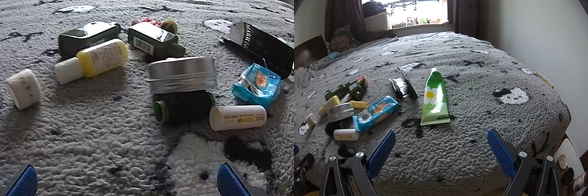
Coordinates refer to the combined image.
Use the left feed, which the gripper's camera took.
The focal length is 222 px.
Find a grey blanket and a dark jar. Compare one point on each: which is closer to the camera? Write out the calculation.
Grey blanket: pixel (92, 159), depth ≈ 15.9 cm
Dark jar: pixel (182, 107), depth ≈ 18.3 cm
Depths: 15.9 < 18.3
Closer to the camera: grey blanket
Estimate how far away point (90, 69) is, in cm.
22.8
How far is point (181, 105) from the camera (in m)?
0.18
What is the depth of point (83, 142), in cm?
17.2
